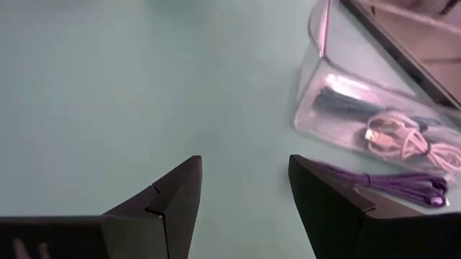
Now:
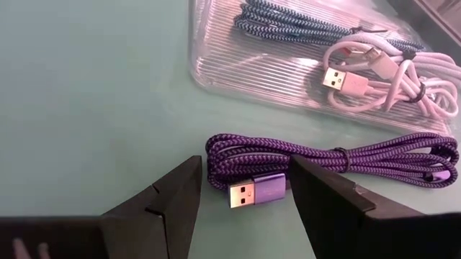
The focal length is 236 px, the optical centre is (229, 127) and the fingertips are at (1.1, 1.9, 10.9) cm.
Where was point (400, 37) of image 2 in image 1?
[427, 116]
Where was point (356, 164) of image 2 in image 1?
[376, 184]
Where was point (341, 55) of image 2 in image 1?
[378, 123]
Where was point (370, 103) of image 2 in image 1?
[393, 152]
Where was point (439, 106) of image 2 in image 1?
[448, 162]
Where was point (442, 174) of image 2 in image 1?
[437, 200]
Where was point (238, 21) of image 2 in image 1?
[317, 98]
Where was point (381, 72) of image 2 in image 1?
[400, 135]
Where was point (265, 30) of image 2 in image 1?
[333, 104]
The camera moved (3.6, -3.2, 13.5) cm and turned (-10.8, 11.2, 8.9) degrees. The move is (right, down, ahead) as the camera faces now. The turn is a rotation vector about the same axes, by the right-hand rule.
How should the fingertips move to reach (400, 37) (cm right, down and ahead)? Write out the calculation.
Match in image 1: (427, 116)
Lens distortion: small
With the camera's turn undone = (427, 116) rotated by (10.8, -11.2, -8.9) degrees = (357, 50)
Shift in x = 357 - 400 = -43 px
Pixels from centre = 357 - 229 = 128 px
Depth = (focal length · move right - pixels from centre · move ahead) / shift = (236 · 3.6 - 128 · 13.5) / (-43) = (849.6 - 1728) / (-43) = -878.4 / (-43) = 20.4 cm
Right of the camera ≈ 15.0 cm
Down from the camera ≈ -8.0 cm
Offset = (right, down, depth) - fingertips = (15.0, -8.0, 20.4) - (1.1, 1.9, 10.9) = (13.9, -9.9, 9.5) cm
Between the fingers? no
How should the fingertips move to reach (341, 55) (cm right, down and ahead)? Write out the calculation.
Match in image 1: (378, 123)
Lens distortion: small
With the camera's turn undone = (378, 123) rotated by (10.8, -11.2, -8.9) degrees = (318, 62)
Shift in x = 318 - 341 = -23 px
Pixels from centre = 318 - 229 = 89 px
Depth = (focal length · move right - pixels from centre · move ahead) / shift = (236 · 3.6 - 89 · 13.5) / (-23) = (849.6 - 1201.5) / (-23) = -351.9 / (-23) = 15.3 cm
Right of the camera = (x - centre x) · depth / focal length = (341 - 229) · 15.3 / 236 = 7.3 cm
Down from the camera = (y - centre y) · depth / focal length = (55 - 127) · 15.3 / 236 = -4.7 cm
Offset = (right, down, depth) - fingertips = (7.3, -4.7, 15.3) - (1.1, 1.9, 10.9) = (6.2, -6.6, 4.4) cm
Between the fingers? no
